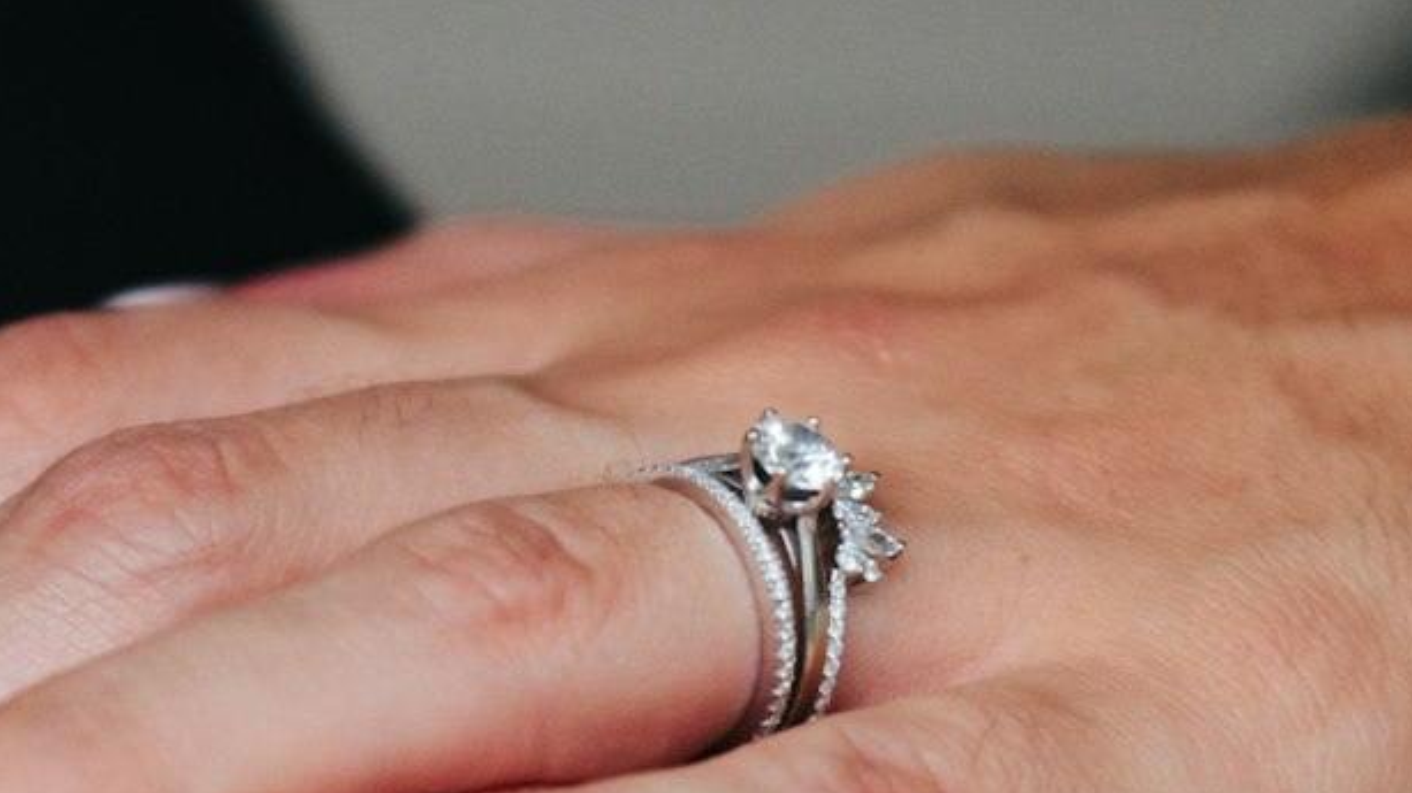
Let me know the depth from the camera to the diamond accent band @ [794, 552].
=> about 21.0 centimetres
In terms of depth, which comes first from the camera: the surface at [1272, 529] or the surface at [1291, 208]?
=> the surface at [1272, 529]
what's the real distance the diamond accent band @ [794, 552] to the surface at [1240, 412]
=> about 4.2 centimetres
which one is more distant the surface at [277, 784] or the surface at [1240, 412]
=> the surface at [1240, 412]
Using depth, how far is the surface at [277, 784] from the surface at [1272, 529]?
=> about 6.9 centimetres
